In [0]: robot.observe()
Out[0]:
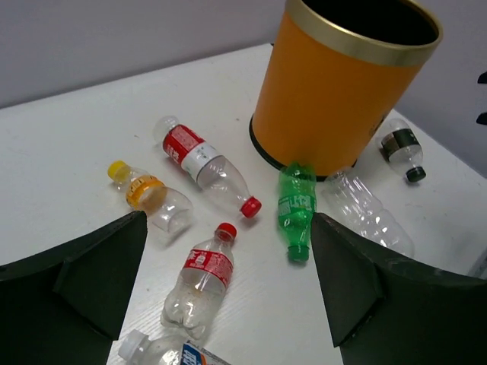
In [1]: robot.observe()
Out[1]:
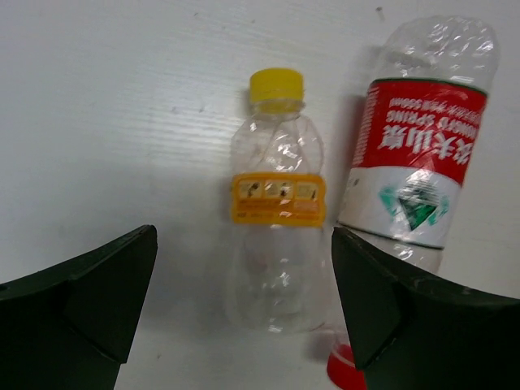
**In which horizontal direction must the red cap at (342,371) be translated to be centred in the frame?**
Left

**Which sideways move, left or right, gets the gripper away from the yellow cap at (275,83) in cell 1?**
Left

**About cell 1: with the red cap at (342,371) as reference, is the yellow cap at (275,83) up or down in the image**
Up

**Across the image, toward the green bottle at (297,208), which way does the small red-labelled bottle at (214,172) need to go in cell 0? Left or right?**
Right

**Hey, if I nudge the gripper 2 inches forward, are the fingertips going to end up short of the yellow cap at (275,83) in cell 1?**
Yes

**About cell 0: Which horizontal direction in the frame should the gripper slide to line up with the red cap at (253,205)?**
Right

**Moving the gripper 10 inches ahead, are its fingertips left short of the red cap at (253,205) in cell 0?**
No

